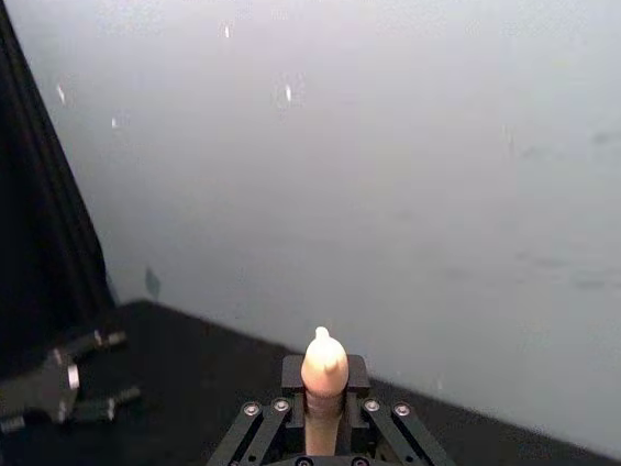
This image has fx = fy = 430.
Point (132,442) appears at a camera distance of 50.7 cm.
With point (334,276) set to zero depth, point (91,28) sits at 15.4 cm.
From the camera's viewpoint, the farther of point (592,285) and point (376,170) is point (376,170).
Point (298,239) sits 55.6 cm from the camera.
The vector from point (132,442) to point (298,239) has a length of 31.4 cm.
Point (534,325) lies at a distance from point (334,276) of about 22.8 cm.
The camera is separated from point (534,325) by 39.6 cm.
